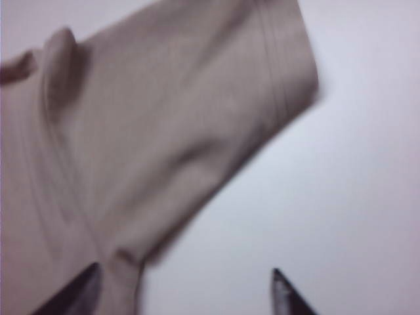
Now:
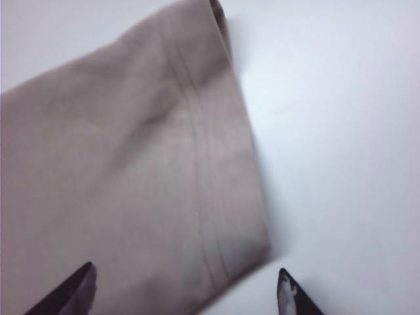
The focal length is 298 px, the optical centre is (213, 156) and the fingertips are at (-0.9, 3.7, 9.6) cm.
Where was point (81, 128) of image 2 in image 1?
[175, 39]
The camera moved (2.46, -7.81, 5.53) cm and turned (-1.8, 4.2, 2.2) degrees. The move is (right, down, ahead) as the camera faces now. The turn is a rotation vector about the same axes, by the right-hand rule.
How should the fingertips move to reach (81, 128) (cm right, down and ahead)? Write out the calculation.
In image 1: (175, 39)
Lens distortion: small
Corrected for the turn = (175, 39) rotated by (1.8, -4.2, -2.2) degrees = (147, 28)
Parallax in y = 28 - 128 = -100 px
Pixels from centre = 28 - 156 = -128 px
Depth = (focal length × move down - pixels from centre × move ahead) / parallax = (298 × (-7.81) - (-128) × 5.53) / (-100) = (-2327.38 - (-707.84)) / (-100) = -1619.54 / (-100) = 16.2 cm
Right of the camera = (x - centre x) × depth / focal length = (81 - 213) × 16.2 / 298 = -7.2 cm
Down from the camera = (y - centre y) × depth / focal length = (128 - 156) × 16.2 / 298 = -1.5 cm
Offset = (right, down, depth) - fingertips = (-7.2, -1.5, 16.2) - (-0.9, 3.7, 9.6) = (-6.3, -5.2, 6.6) cm
Between the fingers? no
